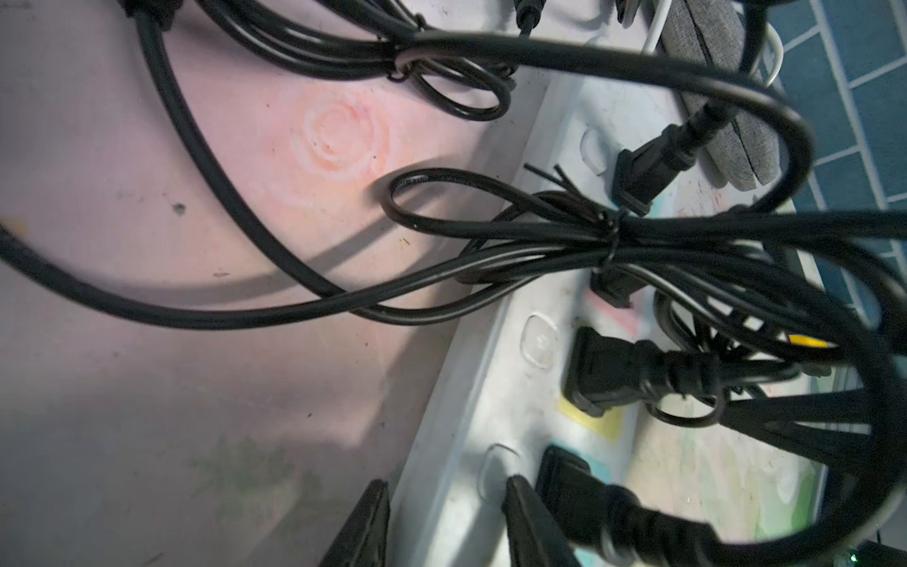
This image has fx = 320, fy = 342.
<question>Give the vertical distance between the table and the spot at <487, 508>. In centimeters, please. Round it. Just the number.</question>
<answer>3</answer>
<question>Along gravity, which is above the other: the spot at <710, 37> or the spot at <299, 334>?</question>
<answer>spot at <710, 37></answer>
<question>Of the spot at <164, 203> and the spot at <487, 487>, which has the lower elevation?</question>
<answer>spot at <164, 203></answer>
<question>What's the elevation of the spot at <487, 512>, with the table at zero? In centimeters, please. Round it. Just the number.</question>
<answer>3</answer>
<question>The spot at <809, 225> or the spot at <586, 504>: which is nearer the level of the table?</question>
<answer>spot at <586, 504></answer>
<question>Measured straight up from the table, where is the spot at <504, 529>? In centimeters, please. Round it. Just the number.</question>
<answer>3</answer>
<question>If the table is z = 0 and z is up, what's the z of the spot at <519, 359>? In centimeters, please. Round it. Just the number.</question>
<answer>3</answer>
